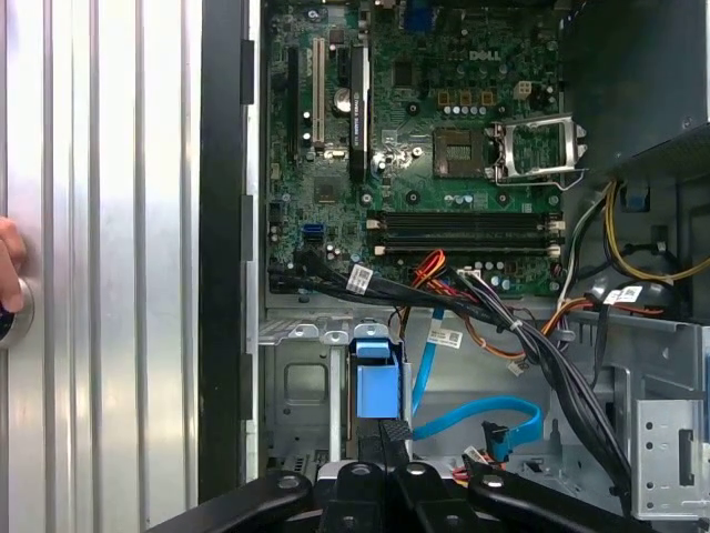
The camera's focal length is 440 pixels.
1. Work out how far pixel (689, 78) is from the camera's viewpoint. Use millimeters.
242
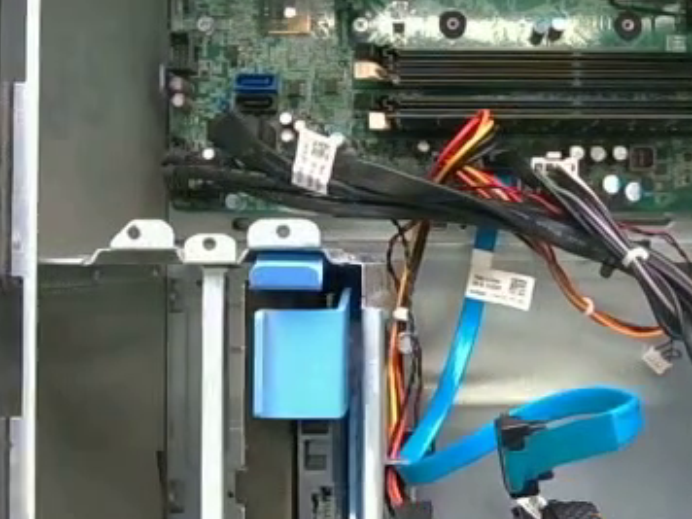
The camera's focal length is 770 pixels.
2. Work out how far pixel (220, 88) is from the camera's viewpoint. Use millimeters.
335
